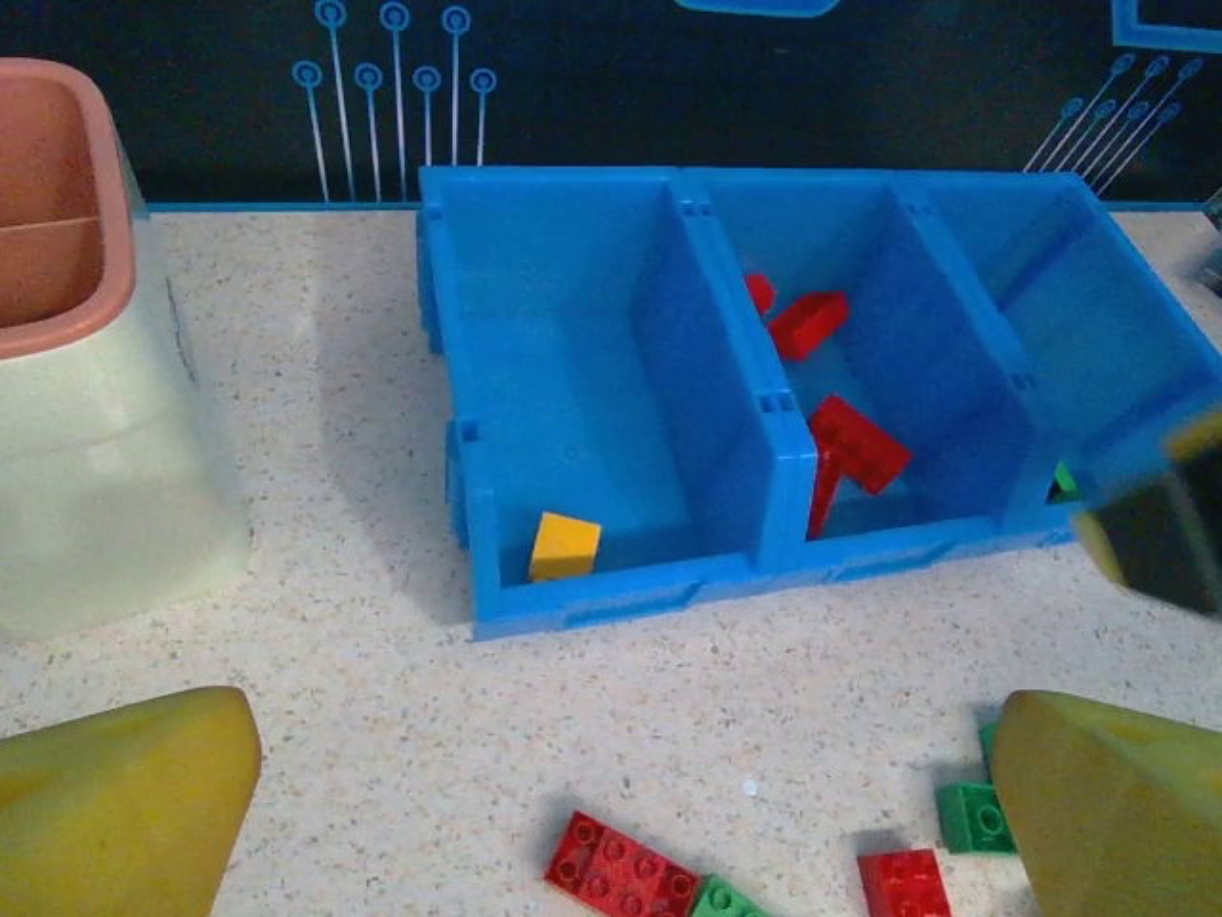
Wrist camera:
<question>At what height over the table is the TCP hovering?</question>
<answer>289 mm</answer>
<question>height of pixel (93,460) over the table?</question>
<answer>139 mm</answer>
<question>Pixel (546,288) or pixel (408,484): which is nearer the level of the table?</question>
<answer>Pixel (408,484)</answer>
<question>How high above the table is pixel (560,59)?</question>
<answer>101 mm</answer>
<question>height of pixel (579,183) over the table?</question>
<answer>110 mm</answer>
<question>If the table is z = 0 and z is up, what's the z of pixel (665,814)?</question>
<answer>0 mm</answer>
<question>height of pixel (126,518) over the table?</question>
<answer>95 mm</answer>
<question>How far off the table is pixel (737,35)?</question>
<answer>125 mm</answer>
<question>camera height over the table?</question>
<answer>384 mm</answer>
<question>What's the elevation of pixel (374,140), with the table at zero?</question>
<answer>37 mm</answer>
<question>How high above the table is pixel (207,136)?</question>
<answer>38 mm</answer>
